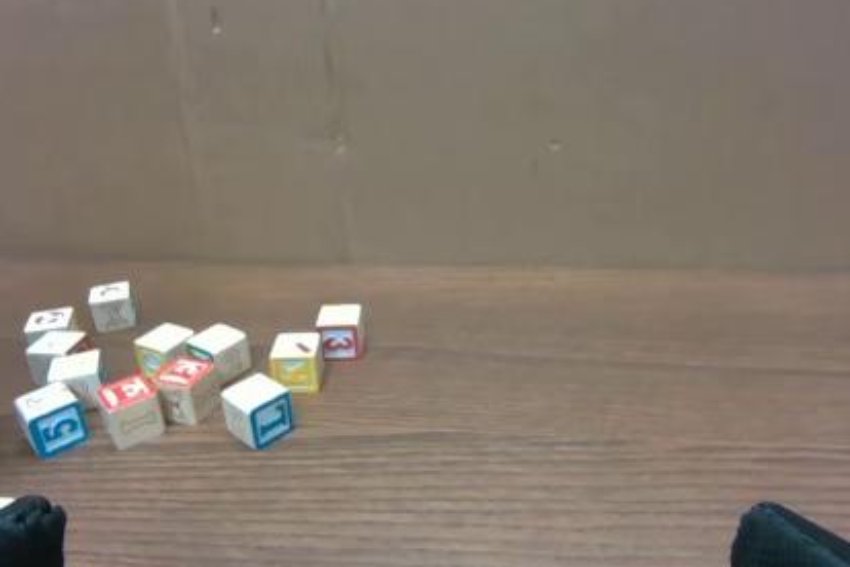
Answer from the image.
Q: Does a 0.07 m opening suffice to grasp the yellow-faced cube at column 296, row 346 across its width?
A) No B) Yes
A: B) Yes
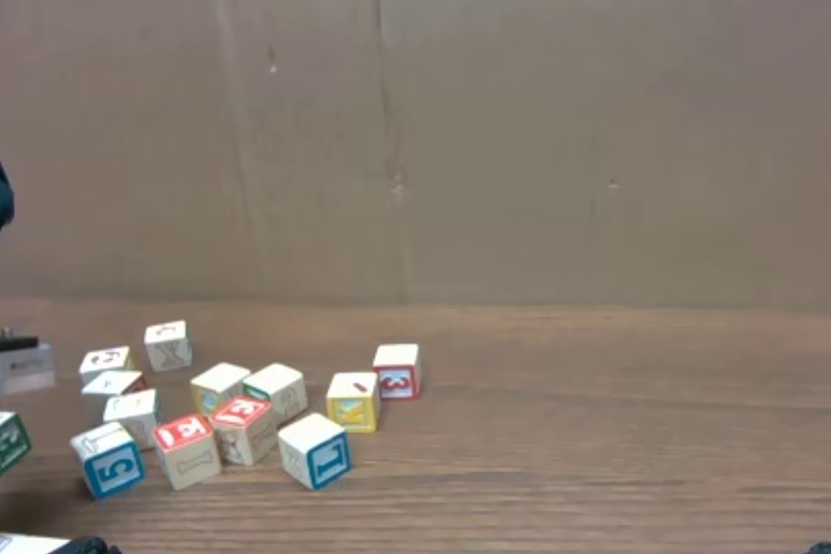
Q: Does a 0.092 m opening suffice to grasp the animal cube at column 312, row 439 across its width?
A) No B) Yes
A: B) Yes
